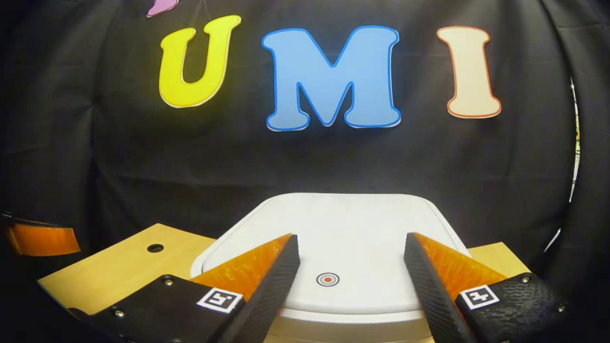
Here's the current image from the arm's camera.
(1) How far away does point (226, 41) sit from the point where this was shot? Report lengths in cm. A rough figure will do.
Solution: Close to 50 cm.
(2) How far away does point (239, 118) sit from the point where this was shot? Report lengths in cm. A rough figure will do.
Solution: Close to 55 cm.
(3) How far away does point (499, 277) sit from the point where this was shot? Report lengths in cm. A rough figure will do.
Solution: Close to 7 cm.
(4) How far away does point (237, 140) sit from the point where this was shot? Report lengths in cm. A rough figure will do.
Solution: Close to 57 cm.
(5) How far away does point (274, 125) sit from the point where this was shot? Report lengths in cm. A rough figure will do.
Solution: Close to 54 cm.
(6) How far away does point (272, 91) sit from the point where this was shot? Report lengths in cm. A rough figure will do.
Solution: Close to 52 cm.
